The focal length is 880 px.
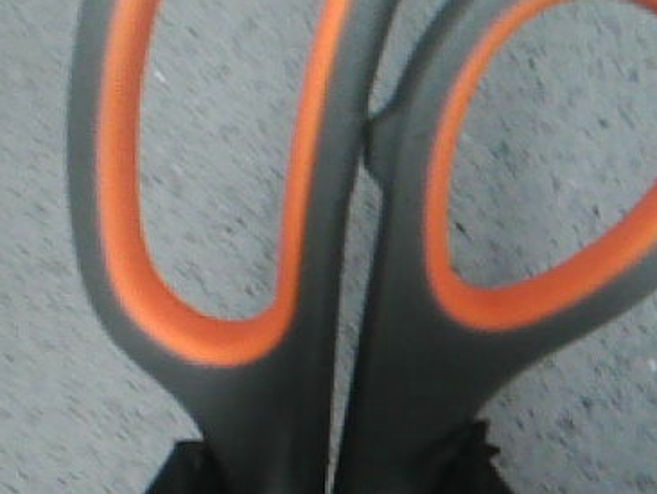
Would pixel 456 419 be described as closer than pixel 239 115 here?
Yes

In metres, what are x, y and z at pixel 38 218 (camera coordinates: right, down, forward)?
(-0.112, -0.011, 0.345)

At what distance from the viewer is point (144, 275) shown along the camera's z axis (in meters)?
0.110

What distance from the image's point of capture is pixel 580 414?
263 millimetres

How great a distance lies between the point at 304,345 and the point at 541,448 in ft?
0.588

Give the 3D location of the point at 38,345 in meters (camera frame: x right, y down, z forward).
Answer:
(-0.110, 0.038, 0.338)

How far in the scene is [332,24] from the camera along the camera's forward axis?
0.317 ft

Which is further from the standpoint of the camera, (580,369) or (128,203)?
(580,369)

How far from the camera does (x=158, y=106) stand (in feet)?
1.085

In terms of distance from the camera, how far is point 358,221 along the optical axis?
29.6cm

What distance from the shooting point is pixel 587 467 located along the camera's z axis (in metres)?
0.260

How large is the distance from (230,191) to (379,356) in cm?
21.6

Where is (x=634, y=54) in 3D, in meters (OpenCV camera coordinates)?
(0.093, -0.058, 0.270)

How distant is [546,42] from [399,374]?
20.0 centimetres

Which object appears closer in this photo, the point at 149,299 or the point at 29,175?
the point at 149,299

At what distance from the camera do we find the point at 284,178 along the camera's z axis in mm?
308

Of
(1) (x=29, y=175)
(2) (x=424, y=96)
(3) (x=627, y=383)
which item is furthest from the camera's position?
(1) (x=29, y=175)

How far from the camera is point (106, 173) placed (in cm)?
10.6

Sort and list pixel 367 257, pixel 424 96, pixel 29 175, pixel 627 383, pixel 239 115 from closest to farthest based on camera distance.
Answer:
pixel 424 96 < pixel 627 383 < pixel 367 257 < pixel 239 115 < pixel 29 175

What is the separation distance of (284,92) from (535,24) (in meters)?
0.088

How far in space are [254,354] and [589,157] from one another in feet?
0.624

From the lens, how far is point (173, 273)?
0.320 metres
